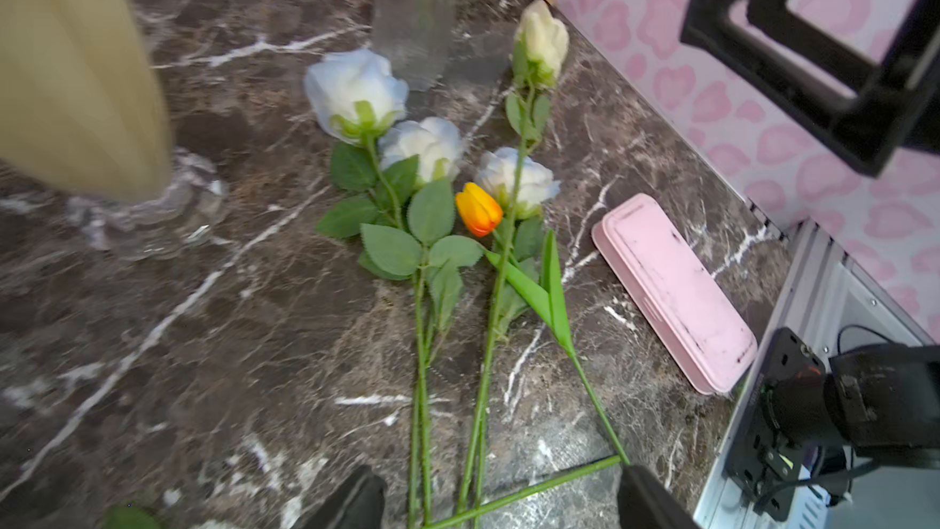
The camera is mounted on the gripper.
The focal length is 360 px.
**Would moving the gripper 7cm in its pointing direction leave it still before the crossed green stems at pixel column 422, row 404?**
Yes

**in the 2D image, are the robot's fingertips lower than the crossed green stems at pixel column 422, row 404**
Yes

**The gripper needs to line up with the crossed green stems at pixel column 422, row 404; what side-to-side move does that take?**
6.1cm to the left

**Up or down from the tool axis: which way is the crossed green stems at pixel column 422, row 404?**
Down

